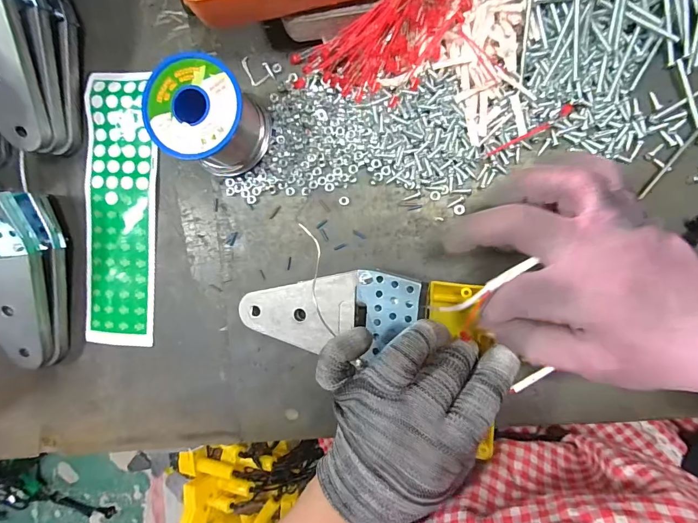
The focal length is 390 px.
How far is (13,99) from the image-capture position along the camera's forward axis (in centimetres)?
29.1

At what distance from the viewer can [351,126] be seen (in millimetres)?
287

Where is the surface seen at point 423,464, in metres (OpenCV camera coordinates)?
(0.038, 0.102, 0.194)

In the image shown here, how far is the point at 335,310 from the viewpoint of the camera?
0.903 feet

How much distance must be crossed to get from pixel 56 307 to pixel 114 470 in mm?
1201

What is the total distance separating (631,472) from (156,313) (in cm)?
34.5

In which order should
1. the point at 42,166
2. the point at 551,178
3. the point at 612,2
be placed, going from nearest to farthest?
the point at 551,178
the point at 612,2
the point at 42,166

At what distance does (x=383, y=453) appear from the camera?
7.99 inches

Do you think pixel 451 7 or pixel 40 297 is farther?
pixel 40 297

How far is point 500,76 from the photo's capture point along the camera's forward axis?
0.265 metres

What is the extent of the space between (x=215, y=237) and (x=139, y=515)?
137.3 centimetres

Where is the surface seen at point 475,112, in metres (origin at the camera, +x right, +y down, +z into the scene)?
(0.088, -0.104, 0.266)

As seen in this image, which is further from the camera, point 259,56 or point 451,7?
point 259,56

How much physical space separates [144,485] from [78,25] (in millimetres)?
1336

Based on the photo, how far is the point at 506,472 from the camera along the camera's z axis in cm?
24.3

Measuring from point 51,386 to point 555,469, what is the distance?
16.04 inches

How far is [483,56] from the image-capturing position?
0.264 metres

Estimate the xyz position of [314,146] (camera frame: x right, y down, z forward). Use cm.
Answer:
(-2.6, -8.7, 29.1)

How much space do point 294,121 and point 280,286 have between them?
0.409ft

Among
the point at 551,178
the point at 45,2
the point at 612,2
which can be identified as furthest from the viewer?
the point at 45,2

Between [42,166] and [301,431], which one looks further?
[42,166]

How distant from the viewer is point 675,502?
0.589 ft

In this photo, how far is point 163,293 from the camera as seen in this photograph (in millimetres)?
323
